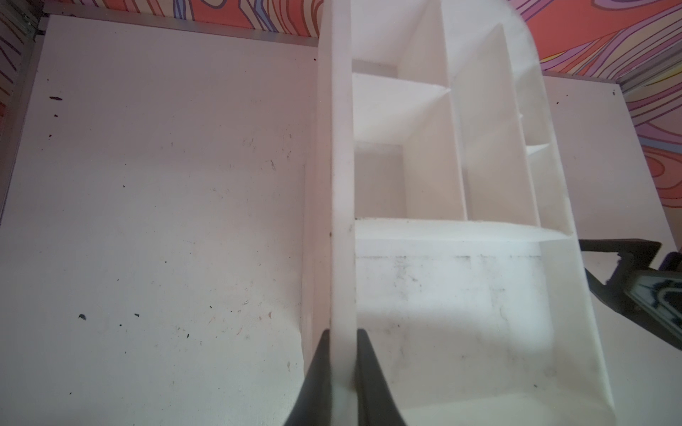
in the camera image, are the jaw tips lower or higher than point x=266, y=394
higher
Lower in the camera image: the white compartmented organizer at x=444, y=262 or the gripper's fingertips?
the gripper's fingertips
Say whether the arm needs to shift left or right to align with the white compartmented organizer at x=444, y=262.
right
